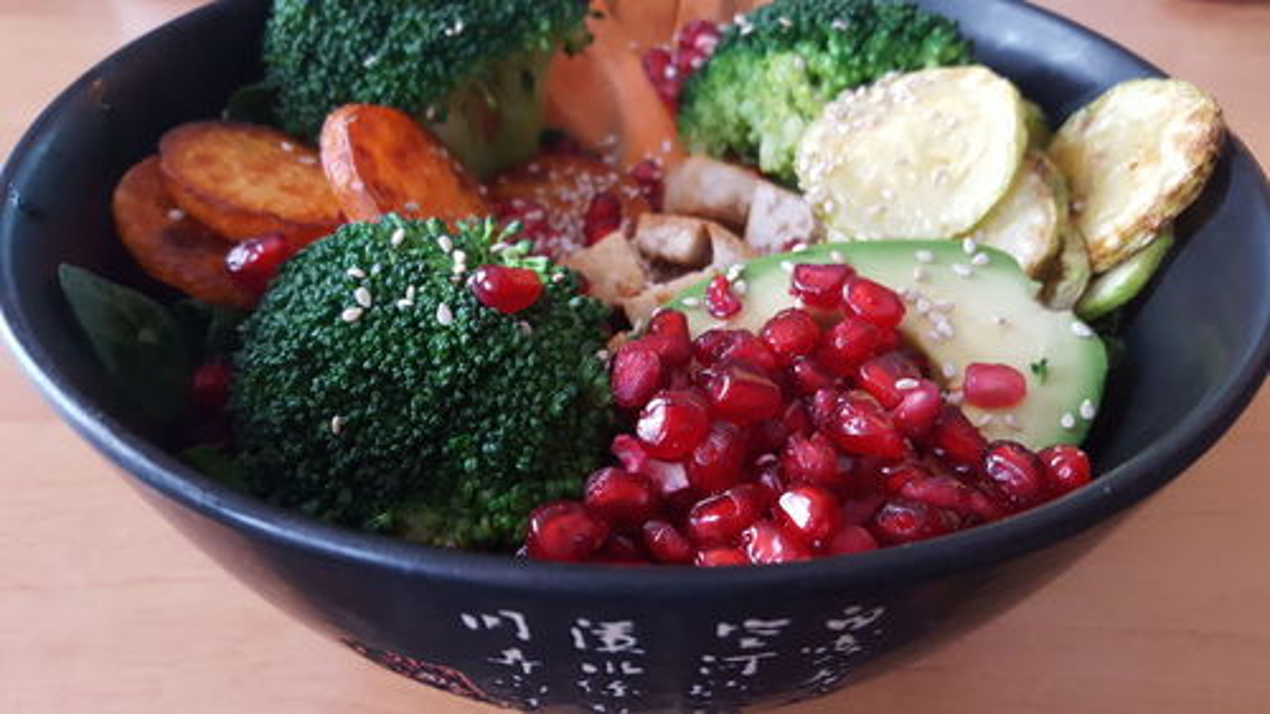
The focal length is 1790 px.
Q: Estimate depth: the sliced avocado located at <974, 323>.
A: I'd say 0.246 meters.
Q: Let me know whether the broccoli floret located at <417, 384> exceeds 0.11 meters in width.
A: No.
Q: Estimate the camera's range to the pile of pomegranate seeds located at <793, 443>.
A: Approximately 0.221 meters.
